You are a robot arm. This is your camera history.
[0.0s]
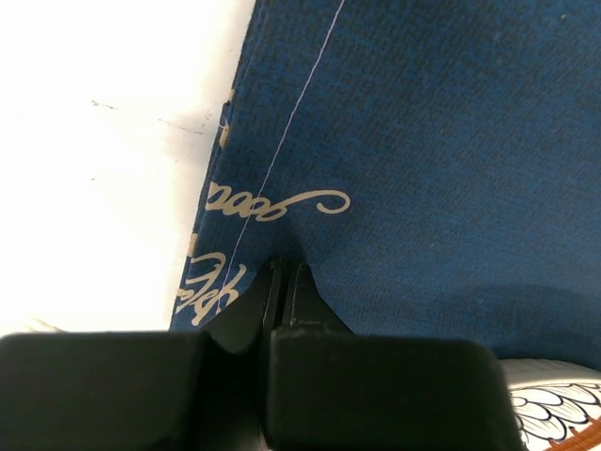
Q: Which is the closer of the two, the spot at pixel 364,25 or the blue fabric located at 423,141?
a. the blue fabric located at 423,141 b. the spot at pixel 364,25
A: b.
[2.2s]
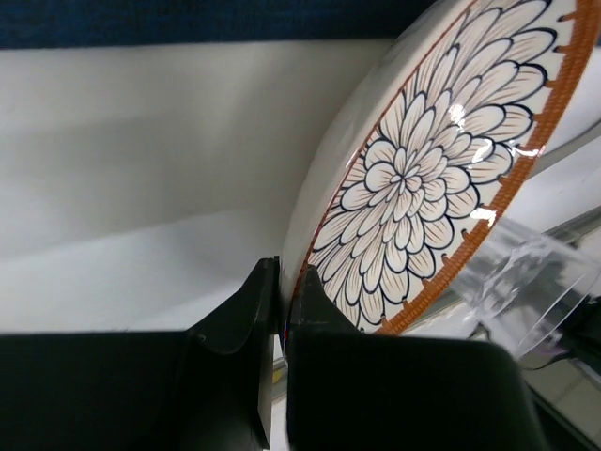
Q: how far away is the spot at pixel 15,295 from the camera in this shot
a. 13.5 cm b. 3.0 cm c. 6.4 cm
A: a.
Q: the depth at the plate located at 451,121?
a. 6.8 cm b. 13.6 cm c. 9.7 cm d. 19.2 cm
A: d.
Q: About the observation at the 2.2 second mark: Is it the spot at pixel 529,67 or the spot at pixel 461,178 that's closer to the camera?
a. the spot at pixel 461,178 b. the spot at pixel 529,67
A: b.
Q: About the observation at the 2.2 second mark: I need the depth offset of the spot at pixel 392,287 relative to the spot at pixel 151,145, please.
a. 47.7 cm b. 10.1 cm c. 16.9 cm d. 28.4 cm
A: b.
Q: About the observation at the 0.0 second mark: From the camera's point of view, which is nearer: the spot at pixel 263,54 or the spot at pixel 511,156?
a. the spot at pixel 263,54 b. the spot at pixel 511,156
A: a.
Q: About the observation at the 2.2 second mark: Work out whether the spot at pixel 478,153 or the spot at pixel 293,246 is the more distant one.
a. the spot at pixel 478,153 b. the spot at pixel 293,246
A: a.
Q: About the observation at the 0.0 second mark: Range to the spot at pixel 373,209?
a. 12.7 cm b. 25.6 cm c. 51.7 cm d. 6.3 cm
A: a.
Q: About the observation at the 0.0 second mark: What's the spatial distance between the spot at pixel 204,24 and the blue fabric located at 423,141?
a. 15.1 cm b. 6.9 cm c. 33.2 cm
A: b.
